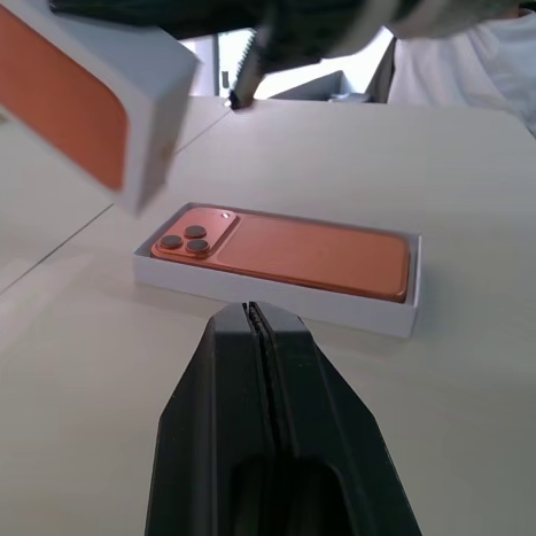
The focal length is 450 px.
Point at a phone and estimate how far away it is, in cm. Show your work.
Location: (328, 257)
Edge pixels: (168, 229), (409, 270)
Span in the image = √((409 − 168)² + (270 − 229)²) = 244 px
Physical span ≈ 15.6 cm
Depth = focal length × physical span ÷ span in the image = 450 × 15.6 ÷ 244 = 28.8 cm
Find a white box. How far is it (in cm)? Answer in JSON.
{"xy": [380, 316], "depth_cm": 24.7}
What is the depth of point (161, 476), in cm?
6.0
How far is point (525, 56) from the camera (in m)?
0.924
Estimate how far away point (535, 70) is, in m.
0.926
